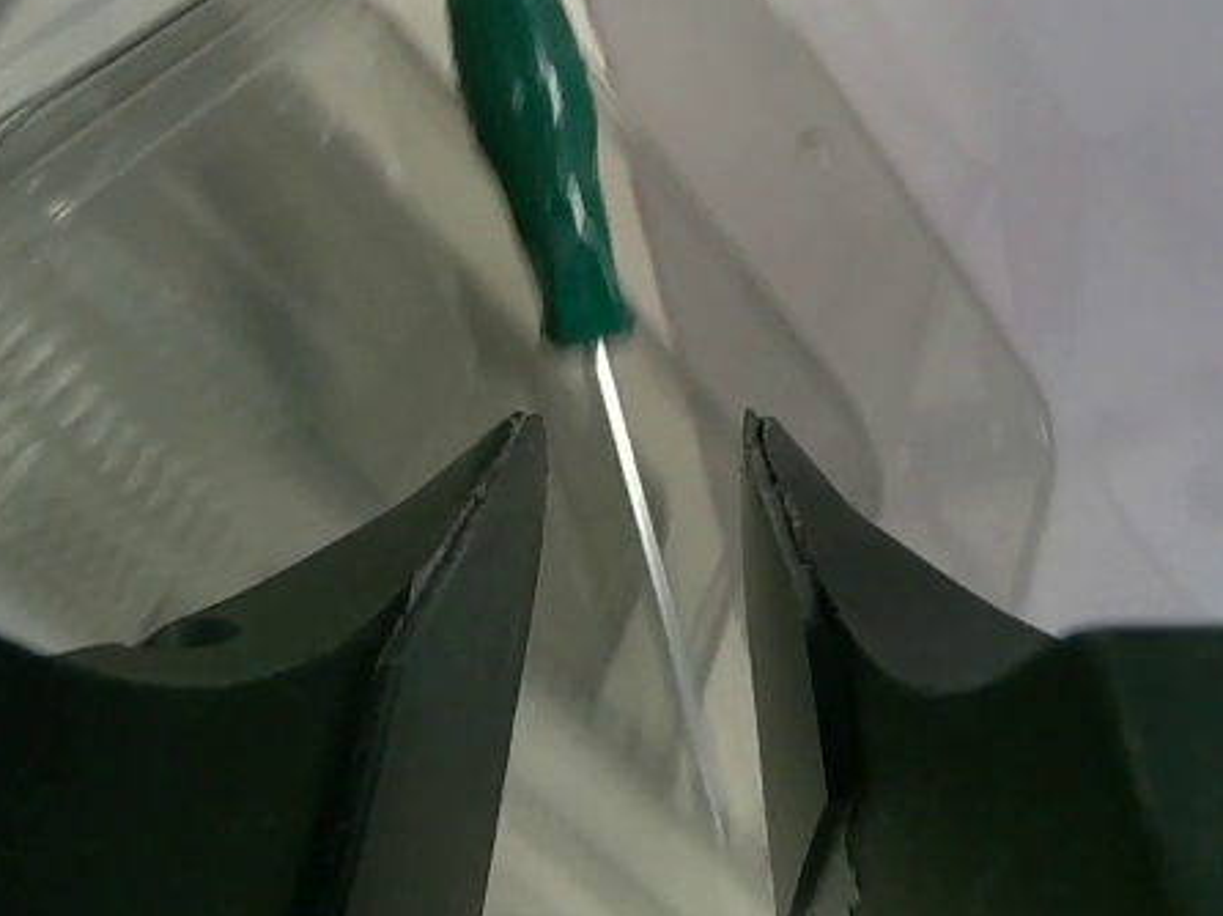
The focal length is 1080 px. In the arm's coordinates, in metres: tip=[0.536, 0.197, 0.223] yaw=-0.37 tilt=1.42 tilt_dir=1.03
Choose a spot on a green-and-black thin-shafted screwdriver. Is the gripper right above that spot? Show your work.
Green-and-black thin-shafted screwdriver: pixel (516, 58)
Going straight down, the gripper lands at: (64, 615)
Offset right in the picture: about 0.015 m
Offset up in the picture: about 0.108 m
Picture right, in the arm's axes = (cos(yaw), sin(yaw)) = (cos(-0.37), sin(-0.37)) = (0.932, -0.362)
Picture up, in the arm's axes = (-sin(yaw), cos(yaw)) = (0.362, 0.932)
Move = offset right * picture right + offset up * picture up = 0.015 * (0.932, -0.362) + 0.108 * (0.362, 0.932) = (0.053, 0.095) m
Target = tip + move = (0.536, 0.197) + (0.053, 0.095) = (0.589, 0.292) m
Distance to move = sqrt(0.053^2 + 0.095^2) = 0.109 m
Lined up (within 0.02 m)? 0.109 >= 0.02, so no
